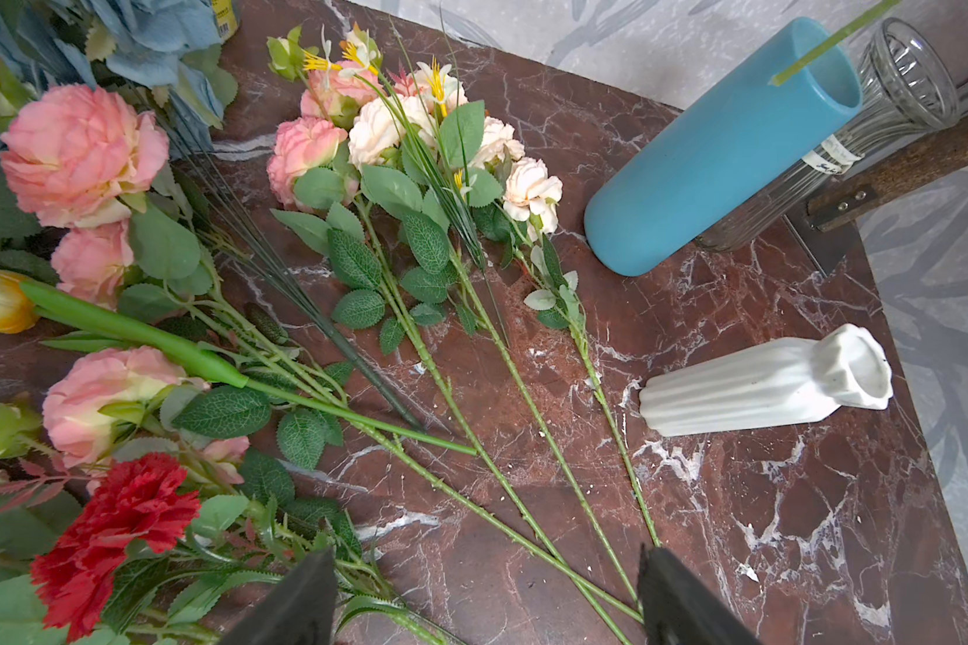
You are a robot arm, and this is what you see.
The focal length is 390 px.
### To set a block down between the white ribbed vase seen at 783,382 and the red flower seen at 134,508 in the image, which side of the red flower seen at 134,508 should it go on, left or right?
right

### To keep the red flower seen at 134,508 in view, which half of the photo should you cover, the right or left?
right

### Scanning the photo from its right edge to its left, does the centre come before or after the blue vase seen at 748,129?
after

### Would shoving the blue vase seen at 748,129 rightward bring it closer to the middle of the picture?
no

